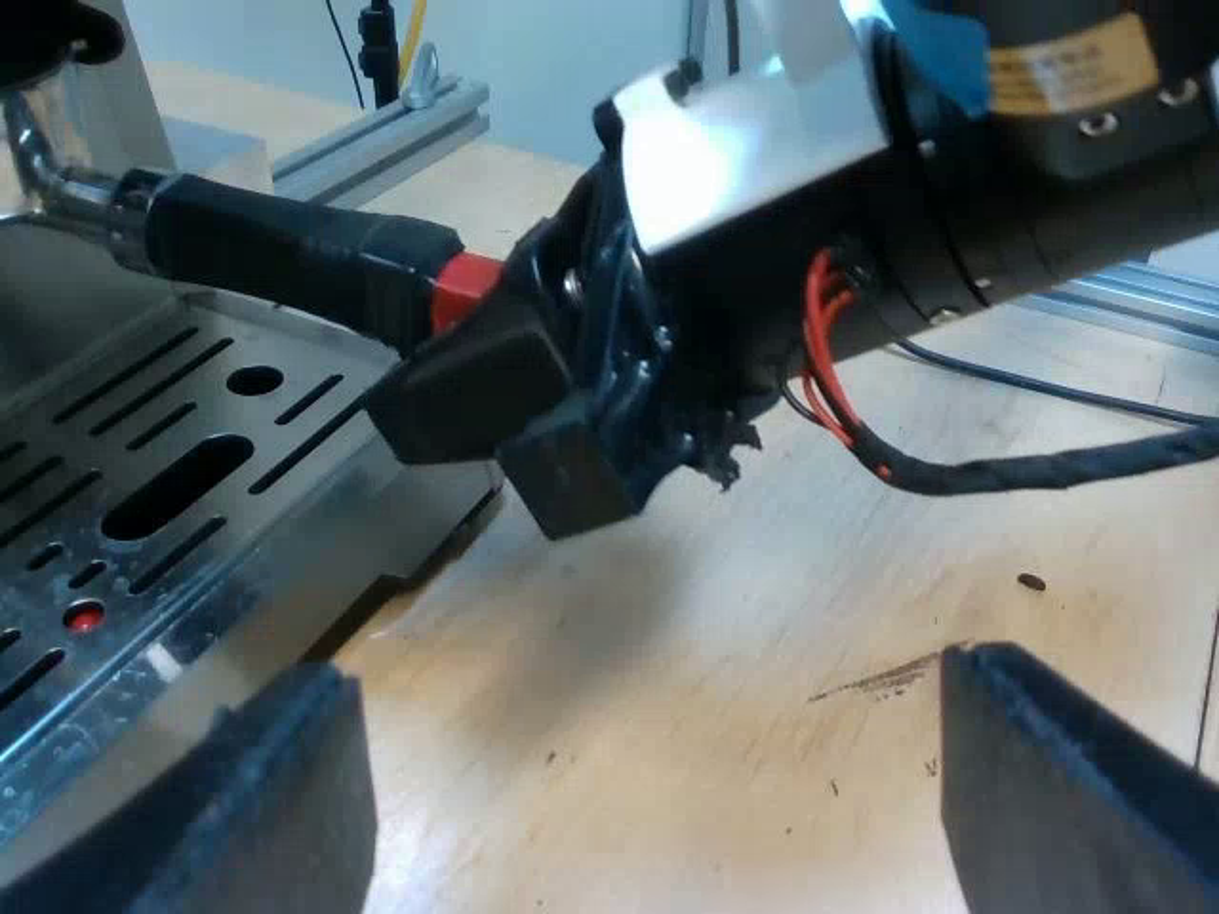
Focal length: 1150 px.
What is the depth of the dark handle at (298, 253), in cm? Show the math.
True size ≈ 2.4 cm
Opposite edges: (282, 304), (314, 204)
Size in pixels = √((314 - 282)² + (304 - 204)²) = 105 px
Depth = focal length × true size / size in pixels = 1150 × 2.4 / 105 = 26.3 cm
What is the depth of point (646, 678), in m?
0.374
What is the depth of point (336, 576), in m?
0.349
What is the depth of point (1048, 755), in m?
0.093
